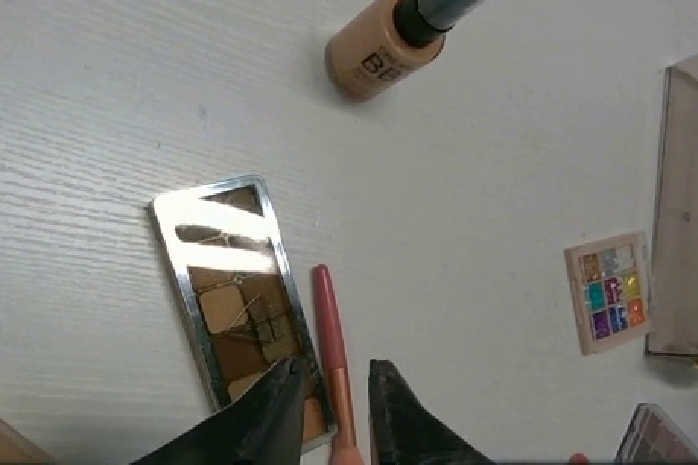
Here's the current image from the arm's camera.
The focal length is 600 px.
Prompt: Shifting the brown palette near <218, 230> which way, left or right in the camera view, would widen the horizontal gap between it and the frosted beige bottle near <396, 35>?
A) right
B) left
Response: B

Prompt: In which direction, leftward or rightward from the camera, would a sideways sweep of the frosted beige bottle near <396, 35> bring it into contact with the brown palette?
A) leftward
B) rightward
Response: A

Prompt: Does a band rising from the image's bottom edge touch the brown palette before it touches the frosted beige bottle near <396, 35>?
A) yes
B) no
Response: A

